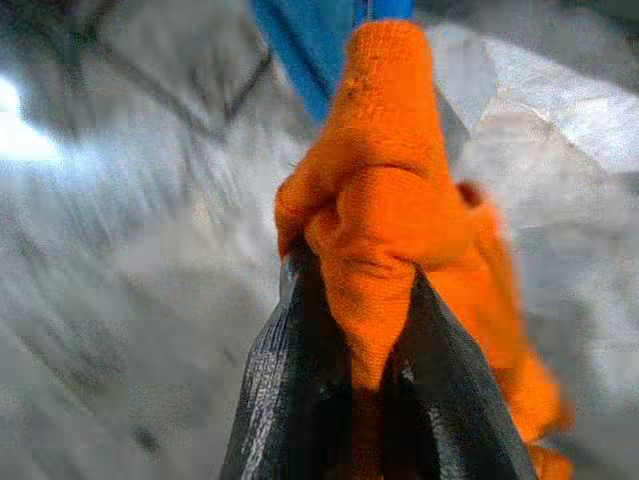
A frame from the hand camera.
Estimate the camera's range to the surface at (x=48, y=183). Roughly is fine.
Roughly 111 cm from the viewpoint.
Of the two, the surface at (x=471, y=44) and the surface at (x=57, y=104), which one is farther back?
The surface at (x=57, y=104) is further away.
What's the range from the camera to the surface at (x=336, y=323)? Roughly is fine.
Close to 6 cm.
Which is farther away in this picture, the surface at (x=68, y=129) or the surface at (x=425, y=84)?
The surface at (x=68, y=129) is farther.
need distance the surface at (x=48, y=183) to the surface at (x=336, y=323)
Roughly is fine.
Looks like 131 cm.
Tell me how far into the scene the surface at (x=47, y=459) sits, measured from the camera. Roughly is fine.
Roughly 88 cm.
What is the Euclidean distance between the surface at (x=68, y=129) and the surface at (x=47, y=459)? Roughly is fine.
I get 85 cm.
